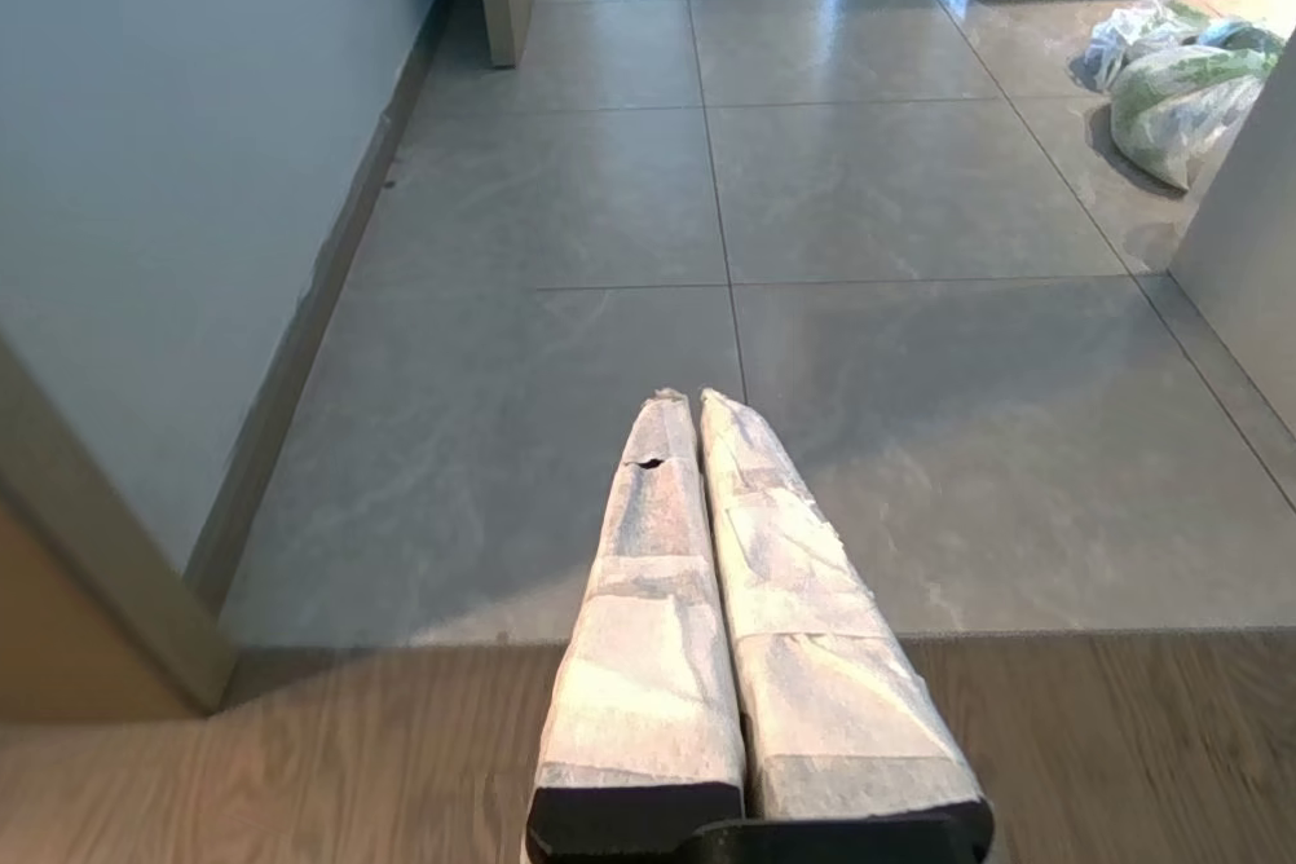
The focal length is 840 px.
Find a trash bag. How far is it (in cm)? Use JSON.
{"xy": [1185, 93], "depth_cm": 140.6}
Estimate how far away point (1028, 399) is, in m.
1.096
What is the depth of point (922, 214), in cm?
140.4
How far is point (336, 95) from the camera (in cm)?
132.8
